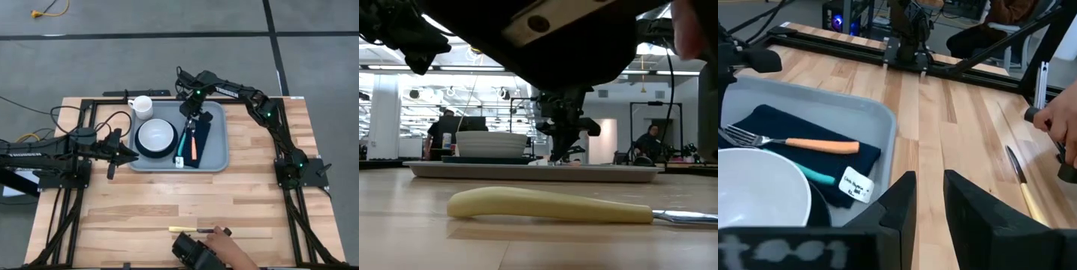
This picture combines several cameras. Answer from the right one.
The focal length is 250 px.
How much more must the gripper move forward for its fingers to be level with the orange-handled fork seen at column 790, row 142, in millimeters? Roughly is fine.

253

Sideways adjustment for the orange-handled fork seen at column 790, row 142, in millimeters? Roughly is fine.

left: 194

